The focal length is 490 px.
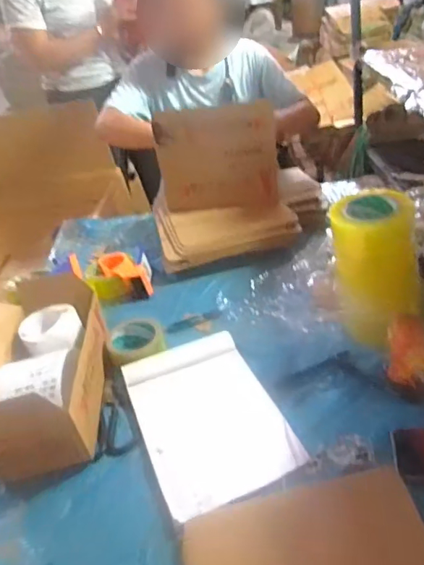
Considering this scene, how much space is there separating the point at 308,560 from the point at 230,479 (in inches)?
6.27

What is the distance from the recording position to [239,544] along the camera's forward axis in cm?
56.1

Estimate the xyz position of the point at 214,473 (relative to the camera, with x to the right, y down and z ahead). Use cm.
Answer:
(0.7, 25.3, 68.2)

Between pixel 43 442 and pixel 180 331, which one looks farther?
pixel 180 331

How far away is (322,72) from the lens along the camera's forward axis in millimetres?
2543

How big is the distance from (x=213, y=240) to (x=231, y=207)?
0.149 meters

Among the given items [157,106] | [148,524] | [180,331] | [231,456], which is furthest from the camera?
[157,106]

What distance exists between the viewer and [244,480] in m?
0.668

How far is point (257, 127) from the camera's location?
110.0cm

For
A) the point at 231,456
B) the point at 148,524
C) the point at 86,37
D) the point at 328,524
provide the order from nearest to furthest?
the point at 328,524, the point at 148,524, the point at 231,456, the point at 86,37

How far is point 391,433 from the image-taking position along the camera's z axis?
67.9cm

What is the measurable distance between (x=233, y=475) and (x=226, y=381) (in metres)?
0.165

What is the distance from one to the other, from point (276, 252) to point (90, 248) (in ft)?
1.651

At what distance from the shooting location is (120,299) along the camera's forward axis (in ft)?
3.429

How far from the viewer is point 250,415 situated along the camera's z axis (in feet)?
2.469

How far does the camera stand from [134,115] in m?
1.291

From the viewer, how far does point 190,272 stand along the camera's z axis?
111.0cm

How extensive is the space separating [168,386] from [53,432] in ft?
0.645

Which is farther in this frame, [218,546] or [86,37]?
[86,37]

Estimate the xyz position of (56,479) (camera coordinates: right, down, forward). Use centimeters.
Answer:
(-20.6, 26.3, 71.1)

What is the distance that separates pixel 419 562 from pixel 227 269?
2.247ft

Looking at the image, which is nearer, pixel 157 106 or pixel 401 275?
pixel 401 275

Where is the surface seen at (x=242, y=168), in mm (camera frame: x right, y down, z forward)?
(75, -277, 1147)
